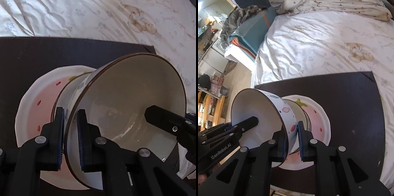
Query: the white bowl @ (x=127, y=90) further than 3.1 inches from cam
Yes or no?
Result: yes
Query: Compute the depth of the dark mat @ (x=0, y=78) in camera coordinates. Measure in inches.
Result: approx. 8.2 inches
Query: Range to the spot at (x=165, y=55) (inches)?
Result: approx. 16.1 inches
Query: Which is at less depth: the spot at (x=63, y=10) or the pink strawberry plate @ (x=35, y=113)?
Result: the pink strawberry plate @ (x=35, y=113)
